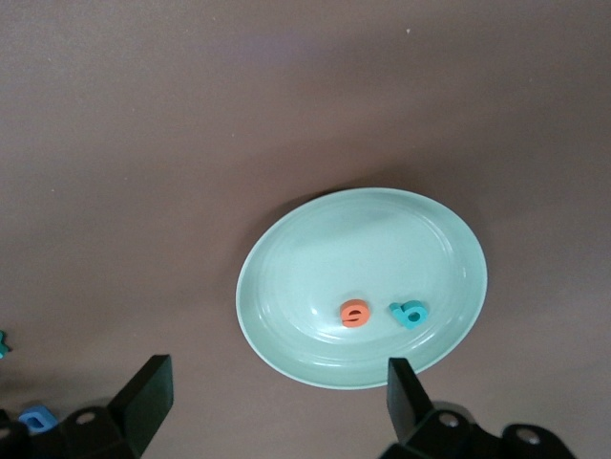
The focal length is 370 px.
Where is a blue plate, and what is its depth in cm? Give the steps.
Pixel: (385, 248)
Edges: (237, 288), (485, 288)
Span in pixels = 485 - 237 = 248 px
Real span ≈ 19.4 cm
Depth = focal length × real span / span in pixels = 370 × 19.4 / 248 = 28.9 cm
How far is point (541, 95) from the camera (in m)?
0.24
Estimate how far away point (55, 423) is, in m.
0.39
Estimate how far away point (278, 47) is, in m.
0.23
